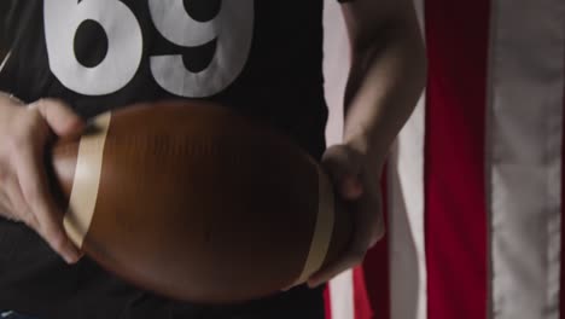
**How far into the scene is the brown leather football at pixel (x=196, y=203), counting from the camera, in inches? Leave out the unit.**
41

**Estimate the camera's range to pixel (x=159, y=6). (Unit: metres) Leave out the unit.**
1.22

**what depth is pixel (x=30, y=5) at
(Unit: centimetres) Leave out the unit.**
123

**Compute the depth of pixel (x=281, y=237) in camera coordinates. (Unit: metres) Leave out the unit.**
1.07

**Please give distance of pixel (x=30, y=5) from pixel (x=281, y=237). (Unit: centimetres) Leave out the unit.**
38

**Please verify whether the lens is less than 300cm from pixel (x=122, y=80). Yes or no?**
yes

